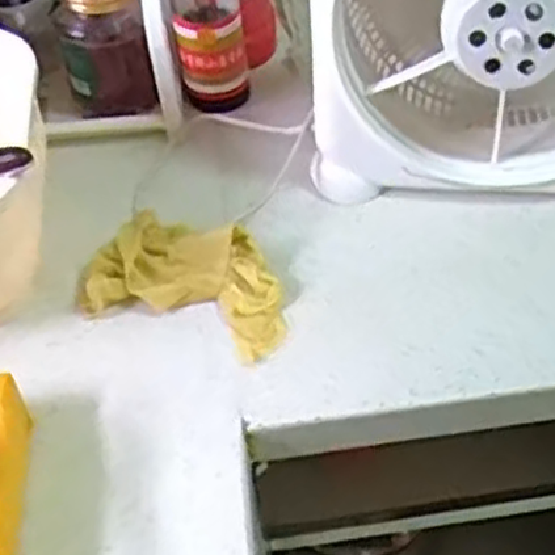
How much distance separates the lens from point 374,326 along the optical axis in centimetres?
73.5

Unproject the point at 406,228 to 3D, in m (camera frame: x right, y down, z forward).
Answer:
(0.114, -0.043, 0.806)

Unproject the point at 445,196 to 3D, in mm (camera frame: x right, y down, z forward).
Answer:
(151, -73, 818)

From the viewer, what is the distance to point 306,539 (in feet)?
3.551

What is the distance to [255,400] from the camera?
0.691 metres

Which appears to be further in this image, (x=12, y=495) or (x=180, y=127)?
(x=180, y=127)

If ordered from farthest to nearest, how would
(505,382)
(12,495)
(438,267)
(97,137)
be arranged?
(97,137), (438,267), (505,382), (12,495)

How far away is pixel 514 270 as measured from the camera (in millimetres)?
777

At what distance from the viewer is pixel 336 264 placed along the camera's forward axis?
779 millimetres

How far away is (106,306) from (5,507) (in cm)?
19.5

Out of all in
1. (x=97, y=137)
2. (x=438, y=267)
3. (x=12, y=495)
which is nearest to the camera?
(x=12, y=495)

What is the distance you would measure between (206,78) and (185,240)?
22.2 centimetres

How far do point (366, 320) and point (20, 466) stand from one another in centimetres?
27.4

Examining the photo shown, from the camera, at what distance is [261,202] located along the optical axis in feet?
2.725

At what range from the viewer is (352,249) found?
78.7 centimetres

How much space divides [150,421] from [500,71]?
384mm

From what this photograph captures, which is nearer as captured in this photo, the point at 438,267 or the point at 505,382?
the point at 505,382

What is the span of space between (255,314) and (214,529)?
0.181 m

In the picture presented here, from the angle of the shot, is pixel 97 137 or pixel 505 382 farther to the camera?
pixel 97 137

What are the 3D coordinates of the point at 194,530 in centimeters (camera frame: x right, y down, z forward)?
(-5.4, 16.8, 62.5)

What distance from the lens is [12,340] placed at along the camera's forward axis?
0.752m

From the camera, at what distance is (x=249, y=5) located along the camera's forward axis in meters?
0.962

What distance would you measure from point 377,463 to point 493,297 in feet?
1.128
